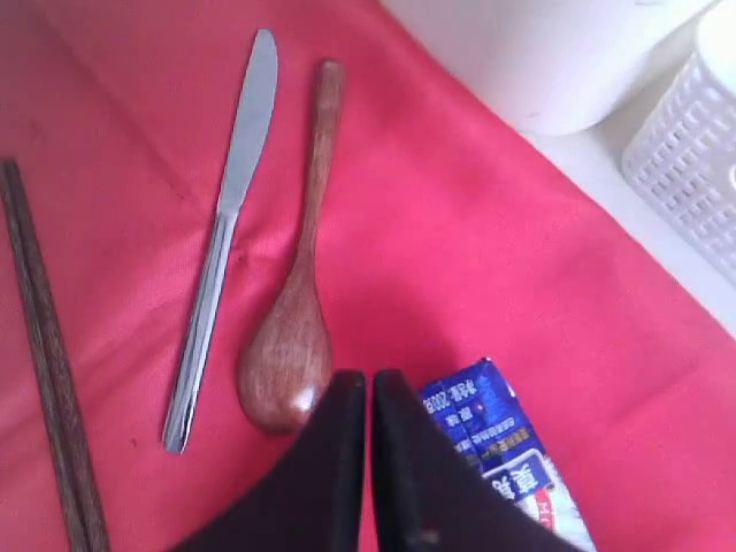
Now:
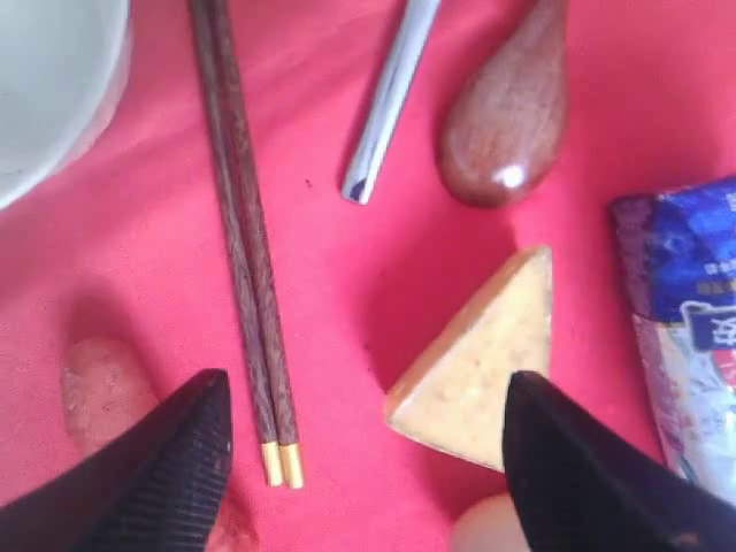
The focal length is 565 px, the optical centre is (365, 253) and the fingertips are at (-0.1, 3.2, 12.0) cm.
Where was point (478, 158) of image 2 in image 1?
[267, 394]
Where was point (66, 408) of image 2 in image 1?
out of view
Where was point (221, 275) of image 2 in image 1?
[60, 545]
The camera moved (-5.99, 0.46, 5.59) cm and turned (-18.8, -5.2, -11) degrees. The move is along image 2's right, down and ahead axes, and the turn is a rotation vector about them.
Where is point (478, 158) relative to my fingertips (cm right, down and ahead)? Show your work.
Match in image 1: (267, 394)
Lens distortion: small
Without the rotation = (267, 394) rotated by (18.8, 5.2, 11) degrees = (314, 190)
Shift in x = 314 - 478 = -164 px
Pixels from centre = 314 - 365 = -51 px
Depth = (focal length * move right - pixels from centre * move ahead) / shift = (565 * (-5.99) - (-51) * 5.59) / (-164) = (-3384.35 - (-285.09)) / (-164) = -3099.26 / (-164) = 18.9 cm
Right of the camera = (x - centre x) * depth / focal length = (478 - 365) * 18.9 / 565 = 3.8 cm
Down from the camera = (y - centre y) * depth / focal length = (158 - 253) * 18.9 / 565 = -3.2 cm
From the fingertips = (right, down, depth) - fingertips = (3.8, -3.2, 18.9) - (-0.1, 3.2, 12.0) = (3.9, -6.4, 6.9) cm
Is that point where the fingertips would close? no
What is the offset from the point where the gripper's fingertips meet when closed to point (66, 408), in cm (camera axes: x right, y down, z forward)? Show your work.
Match in image 1: out of view, so can't triangulate
Depth ~ 18.6 cm
Right of the camera = (x - centre x) * depth / focal length = (66 - 365) * 18.6 / 565 = -9.8 cm
Down from the camera = (y - centre y) * depth / focal length = (408 - 253) * 18.6 / 565 = 5.1 cm
From the fingertips = (right, down, depth) - fingertips = (-9.8, 5.1, 18.6) - (-0.1, 3.2, 12.0) = (-9.7, 1.9, 6.6) cm
Is that point where the fingertips would close? no
